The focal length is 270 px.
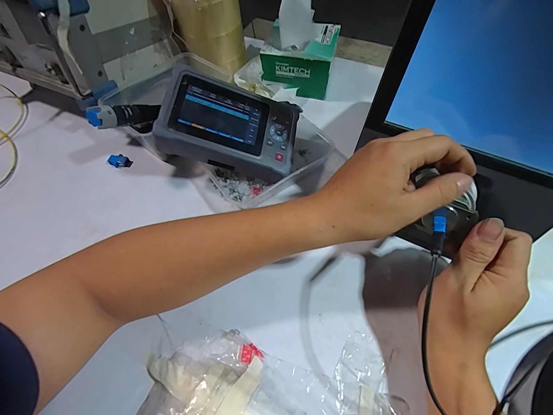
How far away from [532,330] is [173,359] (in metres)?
0.376

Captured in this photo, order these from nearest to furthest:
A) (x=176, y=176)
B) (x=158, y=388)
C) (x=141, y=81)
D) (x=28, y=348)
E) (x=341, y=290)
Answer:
(x=28, y=348), (x=158, y=388), (x=341, y=290), (x=176, y=176), (x=141, y=81)

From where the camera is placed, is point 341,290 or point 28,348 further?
point 341,290

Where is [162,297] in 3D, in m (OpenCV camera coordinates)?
(-0.105, 0.084, 0.250)

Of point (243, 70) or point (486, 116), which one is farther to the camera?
point (243, 70)

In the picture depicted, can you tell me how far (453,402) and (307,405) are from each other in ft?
0.396

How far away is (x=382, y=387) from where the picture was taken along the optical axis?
259 mm

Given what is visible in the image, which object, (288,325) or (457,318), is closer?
(457,318)

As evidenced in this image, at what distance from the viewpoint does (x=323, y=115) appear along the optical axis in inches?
18.67

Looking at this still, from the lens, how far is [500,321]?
22.2cm

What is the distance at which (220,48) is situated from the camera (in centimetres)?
45.6

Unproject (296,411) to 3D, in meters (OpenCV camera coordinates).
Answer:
(0.018, 0.188, 0.248)

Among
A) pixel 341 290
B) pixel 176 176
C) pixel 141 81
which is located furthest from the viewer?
pixel 141 81

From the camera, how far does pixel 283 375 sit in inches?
10.44

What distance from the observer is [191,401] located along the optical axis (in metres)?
0.233

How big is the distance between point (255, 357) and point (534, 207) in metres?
0.304

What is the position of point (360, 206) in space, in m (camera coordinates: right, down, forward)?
(0.068, -0.001, 0.216)

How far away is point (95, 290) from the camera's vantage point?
0.226 meters

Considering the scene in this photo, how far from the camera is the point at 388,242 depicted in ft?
1.121

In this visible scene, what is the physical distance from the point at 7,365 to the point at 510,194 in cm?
42.1

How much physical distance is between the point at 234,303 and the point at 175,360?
7.7 centimetres

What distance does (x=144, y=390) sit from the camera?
26.0 cm

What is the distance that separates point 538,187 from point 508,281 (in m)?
0.097
